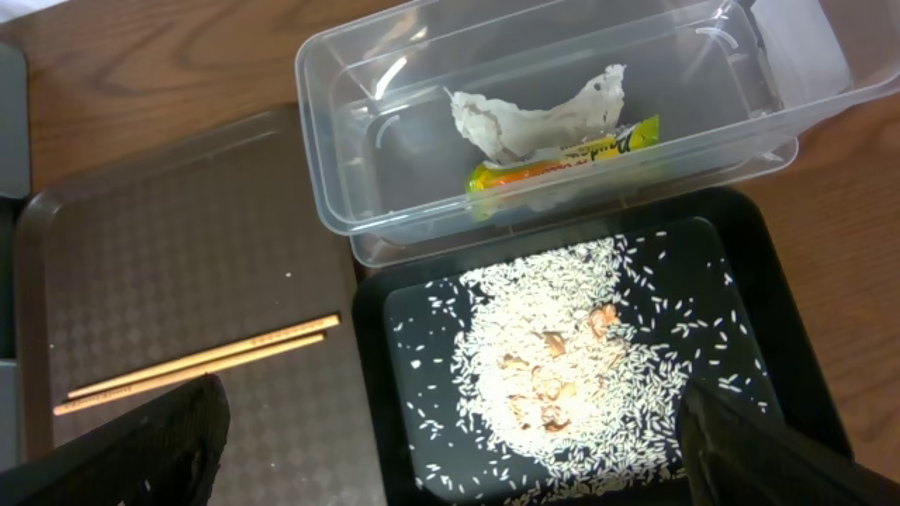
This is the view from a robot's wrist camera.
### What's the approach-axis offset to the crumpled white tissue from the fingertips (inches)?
10.7 inches.

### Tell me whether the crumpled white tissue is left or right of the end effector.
Should be right.

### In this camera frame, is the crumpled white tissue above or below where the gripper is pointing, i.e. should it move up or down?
Camera frame says up.

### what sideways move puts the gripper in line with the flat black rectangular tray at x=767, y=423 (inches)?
For the flat black rectangular tray: 2.0 inches right.

